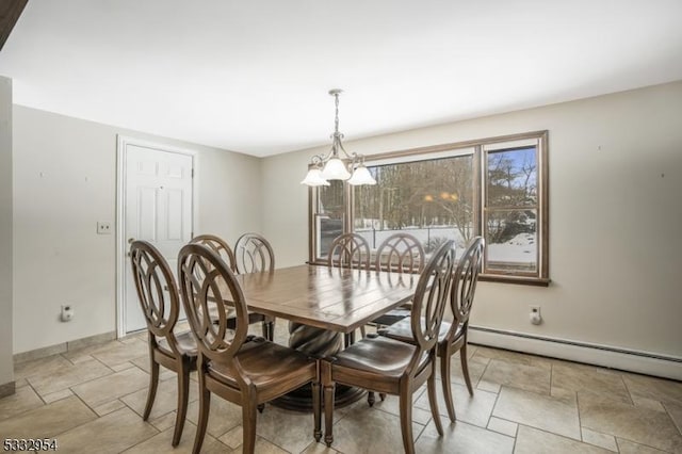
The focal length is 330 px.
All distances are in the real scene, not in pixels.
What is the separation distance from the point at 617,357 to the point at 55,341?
4.84 meters

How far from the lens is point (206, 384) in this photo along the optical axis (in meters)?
1.60

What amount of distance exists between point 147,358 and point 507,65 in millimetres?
3695

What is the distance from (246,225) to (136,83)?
101 inches

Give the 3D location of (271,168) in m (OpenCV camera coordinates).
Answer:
(-1.04, -0.87, 4.90)

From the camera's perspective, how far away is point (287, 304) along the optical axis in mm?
1762

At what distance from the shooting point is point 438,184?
3.56m

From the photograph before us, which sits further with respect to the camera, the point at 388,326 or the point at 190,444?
the point at 388,326

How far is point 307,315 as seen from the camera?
1552 millimetres

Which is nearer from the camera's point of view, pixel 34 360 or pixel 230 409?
pixel 230 409

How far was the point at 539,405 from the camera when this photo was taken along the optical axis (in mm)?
2117

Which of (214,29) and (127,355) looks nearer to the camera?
(214,29)

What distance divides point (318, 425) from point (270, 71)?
2.23 m

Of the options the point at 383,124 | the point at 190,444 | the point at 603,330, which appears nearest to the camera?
the point at 190,444

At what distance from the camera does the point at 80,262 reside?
10.5ft

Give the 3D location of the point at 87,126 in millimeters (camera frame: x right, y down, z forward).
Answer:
(-2493, -992, 3236)

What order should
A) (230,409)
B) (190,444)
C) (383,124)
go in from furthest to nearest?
(383,124) → (230,409) → (190,444)

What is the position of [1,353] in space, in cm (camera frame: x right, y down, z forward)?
(-235, 88, 228)

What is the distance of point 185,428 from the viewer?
6.24 feet

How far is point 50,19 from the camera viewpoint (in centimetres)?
169

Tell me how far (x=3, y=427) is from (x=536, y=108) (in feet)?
14.6

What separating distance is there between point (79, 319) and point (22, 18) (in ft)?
8.60

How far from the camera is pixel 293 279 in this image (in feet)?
8.20
